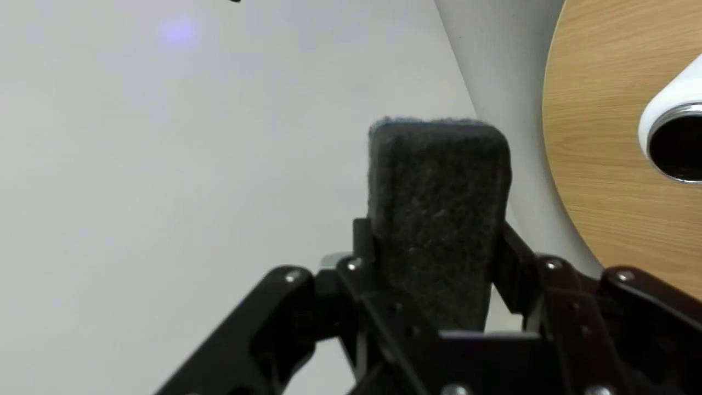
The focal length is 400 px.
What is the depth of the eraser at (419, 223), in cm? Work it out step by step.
True span ≈ 4.8 cm
Edges: (370, 223), (502, 225)
Span in the image = √((502 − 370)² + (225 − 223)²) = 132 px
Depth = focal length × true span ÷ span in the image = 400 × 4.8 ÷ 132 = 14.5 cm
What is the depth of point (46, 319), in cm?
34.2
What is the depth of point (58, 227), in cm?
34.9
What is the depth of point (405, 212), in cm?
14.3
